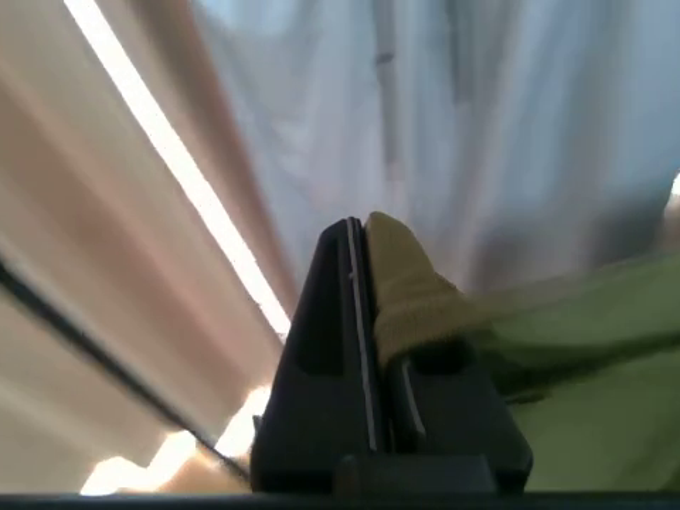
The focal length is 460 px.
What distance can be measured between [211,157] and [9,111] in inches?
7.74

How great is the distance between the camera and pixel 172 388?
78.3 cm

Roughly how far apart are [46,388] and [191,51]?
547 millimetres

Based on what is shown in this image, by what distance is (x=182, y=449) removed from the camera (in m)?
0.981

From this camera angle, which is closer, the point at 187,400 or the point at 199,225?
the point at 199,225

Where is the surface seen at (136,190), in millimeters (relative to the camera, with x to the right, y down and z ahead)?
(-234, -74, 520)

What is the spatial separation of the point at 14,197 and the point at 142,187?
0.428ft

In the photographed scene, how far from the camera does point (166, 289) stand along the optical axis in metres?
0.653

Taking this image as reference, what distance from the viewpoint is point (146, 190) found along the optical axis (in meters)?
0.524

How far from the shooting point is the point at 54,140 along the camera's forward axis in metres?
0.454

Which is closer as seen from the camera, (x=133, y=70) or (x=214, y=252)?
(x=133, y=70)

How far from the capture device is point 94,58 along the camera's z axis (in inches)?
16.11

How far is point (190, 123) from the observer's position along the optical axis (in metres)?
0.490

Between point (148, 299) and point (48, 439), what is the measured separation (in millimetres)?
345

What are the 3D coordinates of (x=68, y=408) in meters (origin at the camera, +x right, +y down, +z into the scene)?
(-0.437, 0.248, 0.724)

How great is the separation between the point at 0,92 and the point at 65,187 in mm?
114

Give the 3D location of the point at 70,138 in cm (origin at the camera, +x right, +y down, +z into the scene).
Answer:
(-27.3, -11.9, 45.4)

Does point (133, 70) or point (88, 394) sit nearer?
point (133, 70)

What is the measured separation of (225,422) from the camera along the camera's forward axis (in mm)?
928

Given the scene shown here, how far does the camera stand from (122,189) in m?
0.513
